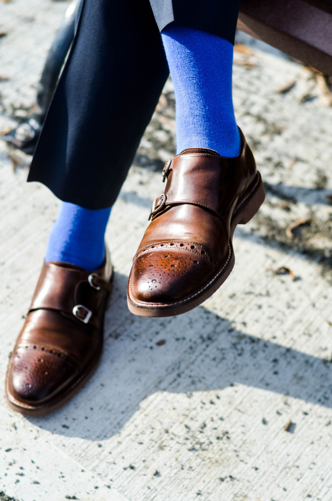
how far past the double monk strap shoe @ [193, 230] is the leather strap @ [68, 291], depth-wise
[m]
Roughly 0.164 m
What distance separates the surface at [150, 344] from the camera? [m]
Roughly 1.028 m
How far is the shoe sole @ [221, 274] from me, looking through this camera? [m]
Roughly 0.803 m
the camera and the blue sock @ [201, 89] more than 2 m apart?
No
In this picture, how far from the camera is the shoe vamp @ [190, 230]? [m]
Roughly 0.797 m
Estimate, in the real 3D scene, the distance from the shoe vamp @ [190, 230] to the shoe heel @ [252, 204]. [m]
Roughly 0.133 m
What depth would a depth sensor at the camera report for the shoe heel @ [252, 204]? [m]
Roughly 0.889 m
